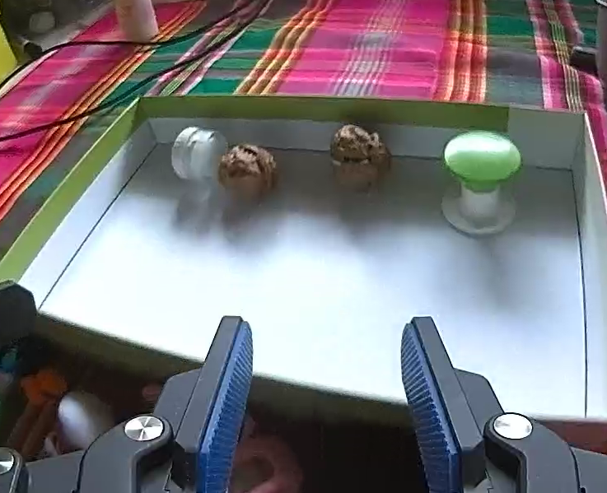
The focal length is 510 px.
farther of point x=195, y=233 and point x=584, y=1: Point x=584, y=1.
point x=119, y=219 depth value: 256 millimeters.
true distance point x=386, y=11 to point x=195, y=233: 256 millimeters.
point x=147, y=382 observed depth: 182 millimeters.
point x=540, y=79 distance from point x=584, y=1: 163 millimeters.
